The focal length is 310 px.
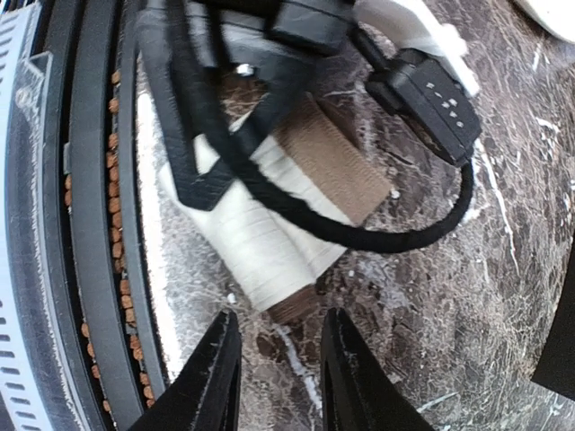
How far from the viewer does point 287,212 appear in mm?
91

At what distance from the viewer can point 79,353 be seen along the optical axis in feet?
0.446

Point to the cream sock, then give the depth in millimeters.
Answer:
(265, 256), 127 millimeters

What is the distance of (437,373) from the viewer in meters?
0.164

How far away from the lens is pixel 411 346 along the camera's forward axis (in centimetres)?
16.2

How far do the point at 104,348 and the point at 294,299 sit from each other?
10.8cm

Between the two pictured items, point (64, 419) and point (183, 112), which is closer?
point (183, 112)

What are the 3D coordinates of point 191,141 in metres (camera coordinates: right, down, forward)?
(-0.034, -0.029, 0.114)

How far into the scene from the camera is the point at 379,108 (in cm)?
16.6

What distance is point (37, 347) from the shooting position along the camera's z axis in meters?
0.128

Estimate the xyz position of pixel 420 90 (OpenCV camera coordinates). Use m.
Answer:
(0.053, -0.047, 0.100)

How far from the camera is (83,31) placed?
14.3 cm

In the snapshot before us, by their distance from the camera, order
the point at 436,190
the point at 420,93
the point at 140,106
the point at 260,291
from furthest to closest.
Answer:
the point at 436,190 → the point at 140,106 → the point at 260,291 → the point at 420,93

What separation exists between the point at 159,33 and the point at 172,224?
93 mm

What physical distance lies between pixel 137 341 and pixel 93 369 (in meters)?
0.037

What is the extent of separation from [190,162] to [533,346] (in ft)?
0.932

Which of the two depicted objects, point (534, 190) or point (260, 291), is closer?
point (260, 291)

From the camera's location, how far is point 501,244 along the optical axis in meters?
0.175
